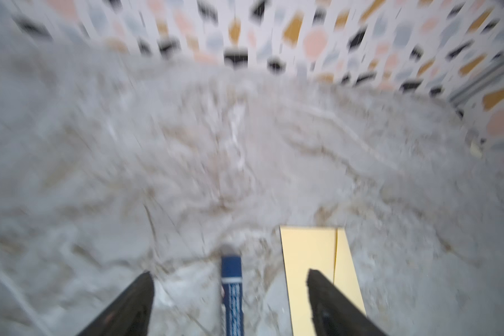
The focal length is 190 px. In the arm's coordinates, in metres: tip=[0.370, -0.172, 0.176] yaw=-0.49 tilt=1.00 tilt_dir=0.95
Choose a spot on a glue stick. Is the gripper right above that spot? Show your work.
Glue stick: pixel (231, 290)
Going straight down, the gripper lands at: (203, 290)
Offset right in the picture ≈ 0.031 m
Offset up in the picture ≈ -0.001 m
Picture right, in the arm's axes = (cos(yaw), sin(yaw)) = (cos(-0.49), sin(-0.49)) = (0.882, -0.471)
Picture up, in the arm's axes = (-sin(yaw), cos(yaw)) = (0.471, 0.882)
Move = offset right × picture right + offset up × picture up = 0.031 × (0.882, -0.471) + (-0.001) × (0.471, 0.882) = (0.027, -0.015) m
Target = tip + move = (0.370, -0.172) + (0.027, -0.015) = (0.397, -0.187) m
Distance to move = √(0.027² + (-0.015)²) = 0.031 m
Lined up (within 0.02 m)? 0.031 ≥ 0.02, so no
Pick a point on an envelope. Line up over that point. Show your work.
Envelope: pixel (310, 262)
Going straight down, the gripper lands at: (203, 290)
Offset right in the picture ≈ 0.149 m
Offset up in the picture ≈ 0.032 m
Picture right, in the arm's axes = (cos(yaw), sin(yaw)) = (cos(-0.49), sin(-0.49)) = (0.882, -0.471)
Picture up, in the arm's axes = (-sin(yaw), cos(yaw)) = (0.471, 0.882)
Move = offset right × picture right + offset up × picture up = 0.149 × (0.882, -0.471) + 0.032 × (0.471, 0.882) = (0.146, -0.042) m
Target = tip + move = (0.370, -0.172) + (0.146, -0.042) = (0.516, -0.214) m
Distance to move = √(0.146² + (-0.042)²) = 0.152 m
Lined up already (within 0.02 m)? 0.152 ≥ 0.02, so no
